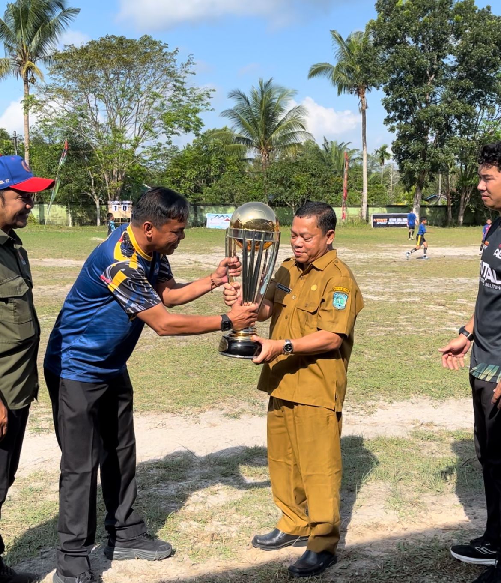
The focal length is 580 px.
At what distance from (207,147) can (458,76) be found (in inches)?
710

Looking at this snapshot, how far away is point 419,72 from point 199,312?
34.9 m

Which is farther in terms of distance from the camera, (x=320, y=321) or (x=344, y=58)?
(x=344, y=58)

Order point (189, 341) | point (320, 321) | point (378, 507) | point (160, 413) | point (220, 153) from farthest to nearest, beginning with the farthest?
point (220, 153) → point (189, 341) → point (160, 413) → point (378, 507) → point (320, 321)

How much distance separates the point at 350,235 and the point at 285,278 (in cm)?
3175

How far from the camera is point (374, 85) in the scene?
40.0 metres

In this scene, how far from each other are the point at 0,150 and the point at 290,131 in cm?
2237

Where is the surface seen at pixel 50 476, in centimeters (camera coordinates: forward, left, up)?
(411, 142, -131)

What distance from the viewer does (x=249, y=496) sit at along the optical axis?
3857mm

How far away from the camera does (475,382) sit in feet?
10.0

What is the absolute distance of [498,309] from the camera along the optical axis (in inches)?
114

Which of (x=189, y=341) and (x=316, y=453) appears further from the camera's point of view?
(x=189, y=341)

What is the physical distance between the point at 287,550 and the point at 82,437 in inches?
52.6

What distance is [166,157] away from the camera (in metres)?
39.4

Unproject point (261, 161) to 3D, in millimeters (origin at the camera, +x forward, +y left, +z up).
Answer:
(44562, -872, 9970)

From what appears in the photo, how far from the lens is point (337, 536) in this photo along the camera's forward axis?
309 cm

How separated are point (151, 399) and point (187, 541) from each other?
8.31 ft

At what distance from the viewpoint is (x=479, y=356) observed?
302cm

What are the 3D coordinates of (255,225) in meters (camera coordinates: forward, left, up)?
(3.15, -0.03, 0.36)

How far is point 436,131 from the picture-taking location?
39750 mm

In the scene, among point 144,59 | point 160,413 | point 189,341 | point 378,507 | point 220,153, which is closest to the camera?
point 378,507

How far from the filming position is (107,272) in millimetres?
2814

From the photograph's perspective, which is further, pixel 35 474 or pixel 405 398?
pixel 405 398
